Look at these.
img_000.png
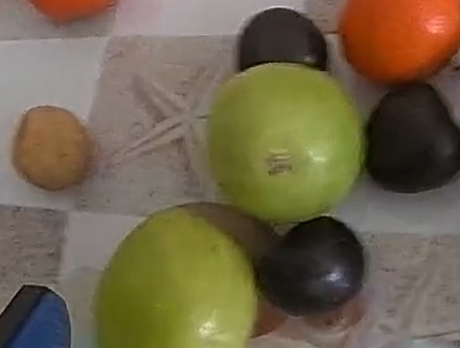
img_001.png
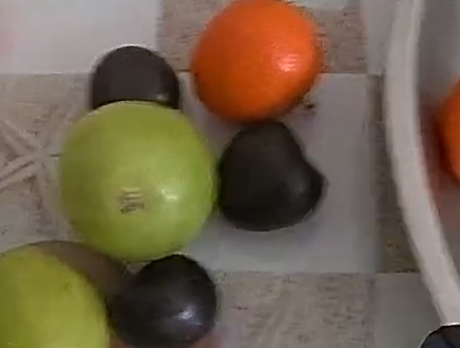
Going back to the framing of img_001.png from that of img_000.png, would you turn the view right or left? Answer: right
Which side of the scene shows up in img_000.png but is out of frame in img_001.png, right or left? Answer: left
